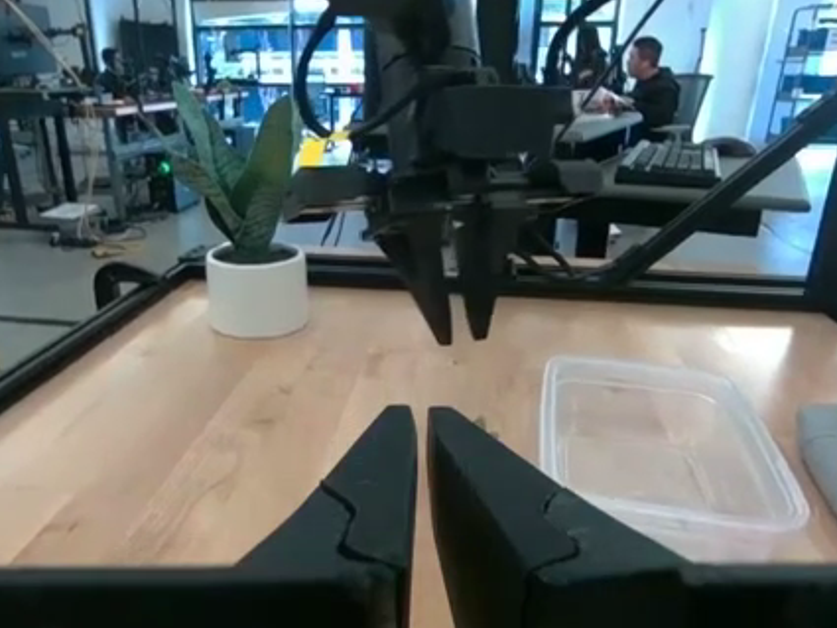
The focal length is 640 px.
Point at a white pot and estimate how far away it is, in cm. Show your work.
Position in the image: (258, 294)
Opposite edges: (209, 291), (308, 291)
Size in pixels = 308 − 209 = 99 px
Actual size ≈ 9.3 cm
Depth = focal length × actual size / size in pixels = 640 × 9.3 / 99 = 60.1 cm
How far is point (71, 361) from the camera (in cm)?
55.6
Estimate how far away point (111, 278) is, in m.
0.709
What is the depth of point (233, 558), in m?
0.333
